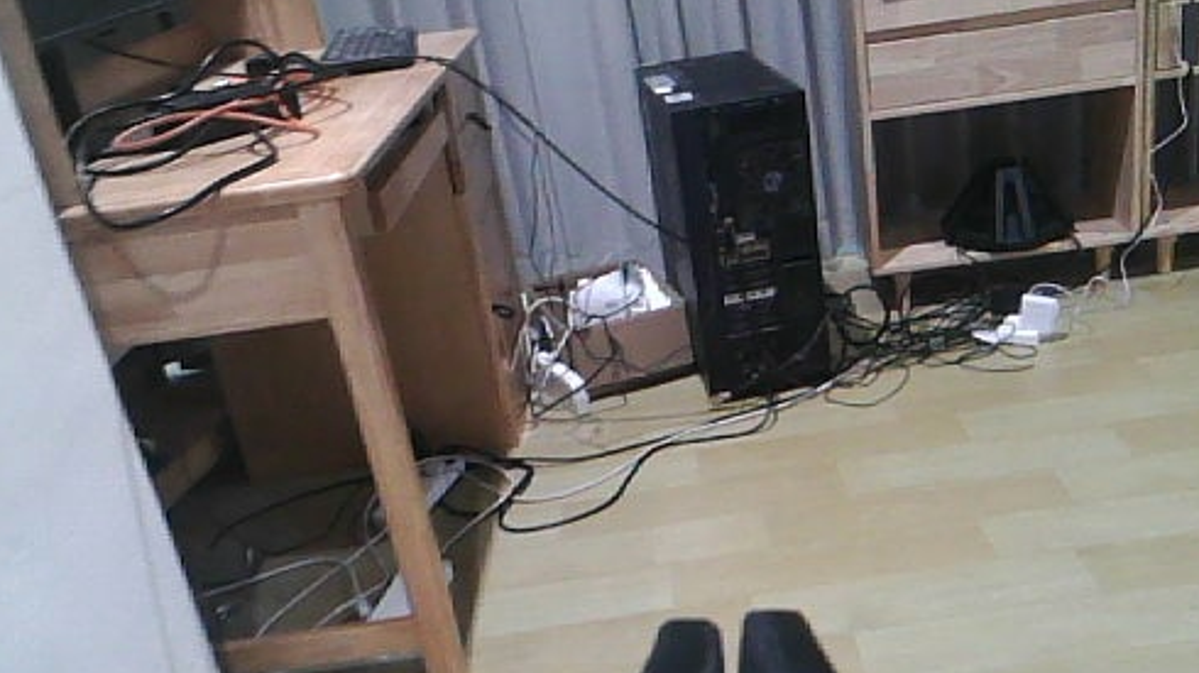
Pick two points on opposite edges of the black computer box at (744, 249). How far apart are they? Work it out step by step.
Real size ≈ 71.2 cm
Opposite edges: (715, 54), (767, 393)
Size in pixels = √((767 - 715)² + (393 - 54)²) = 343 px
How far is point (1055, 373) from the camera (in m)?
2.331
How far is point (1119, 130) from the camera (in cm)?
263.7
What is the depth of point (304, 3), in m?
2.320
